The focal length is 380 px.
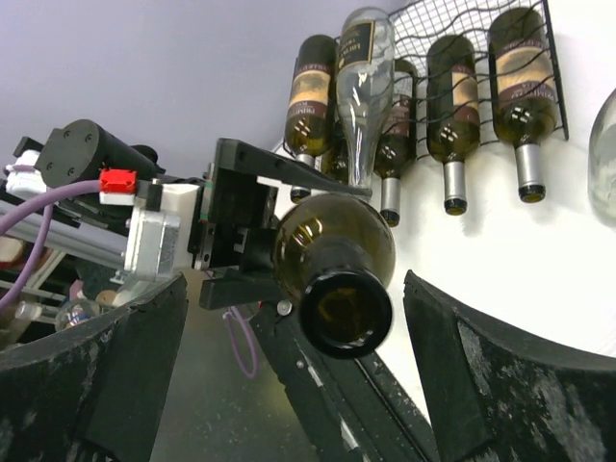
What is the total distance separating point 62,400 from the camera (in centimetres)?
7.2

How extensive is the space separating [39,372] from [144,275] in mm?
162

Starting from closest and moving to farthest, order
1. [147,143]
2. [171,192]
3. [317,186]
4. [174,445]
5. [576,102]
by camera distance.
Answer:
[171,192] → [317,186] → [576,102] → [174,445] → [147,143]

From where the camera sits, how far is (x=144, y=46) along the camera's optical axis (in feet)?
2.104

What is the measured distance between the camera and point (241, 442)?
0.608 meters

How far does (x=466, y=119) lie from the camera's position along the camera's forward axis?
1.681 ft

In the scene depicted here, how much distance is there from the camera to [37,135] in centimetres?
64.0

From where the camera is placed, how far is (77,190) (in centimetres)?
23.9

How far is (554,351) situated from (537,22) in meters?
0.600

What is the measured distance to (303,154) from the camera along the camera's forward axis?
54.8 cm

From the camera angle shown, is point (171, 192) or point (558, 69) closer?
point (171, 192)

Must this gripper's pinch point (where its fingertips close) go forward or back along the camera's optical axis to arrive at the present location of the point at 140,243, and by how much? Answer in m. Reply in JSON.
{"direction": "forward", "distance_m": 0.067}

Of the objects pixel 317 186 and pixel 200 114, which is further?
pixel 200 114

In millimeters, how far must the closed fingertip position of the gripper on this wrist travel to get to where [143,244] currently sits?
113

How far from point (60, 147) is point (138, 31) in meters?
0.452

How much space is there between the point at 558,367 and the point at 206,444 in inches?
28.07

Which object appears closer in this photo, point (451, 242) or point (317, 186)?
point (317, 186)

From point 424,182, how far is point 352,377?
318 mm

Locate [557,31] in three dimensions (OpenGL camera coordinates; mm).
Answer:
(375, 306, -566)

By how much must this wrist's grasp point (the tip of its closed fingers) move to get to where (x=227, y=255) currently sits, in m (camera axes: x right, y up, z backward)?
(-0.062, 0.001, -0.161)

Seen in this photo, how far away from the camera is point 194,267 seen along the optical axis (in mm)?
273

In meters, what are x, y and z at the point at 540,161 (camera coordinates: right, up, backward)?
(0.281, 0.088, -0.457)

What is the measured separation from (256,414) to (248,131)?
0.569 metres

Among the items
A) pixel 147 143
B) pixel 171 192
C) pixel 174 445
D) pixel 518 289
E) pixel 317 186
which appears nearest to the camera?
pixel 171 192

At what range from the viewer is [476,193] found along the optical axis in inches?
21.40

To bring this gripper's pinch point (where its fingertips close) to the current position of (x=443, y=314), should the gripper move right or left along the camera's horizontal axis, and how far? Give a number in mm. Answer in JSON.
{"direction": "right", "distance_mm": 43}

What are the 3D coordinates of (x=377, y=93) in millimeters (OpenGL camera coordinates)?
(90, 186, -504)
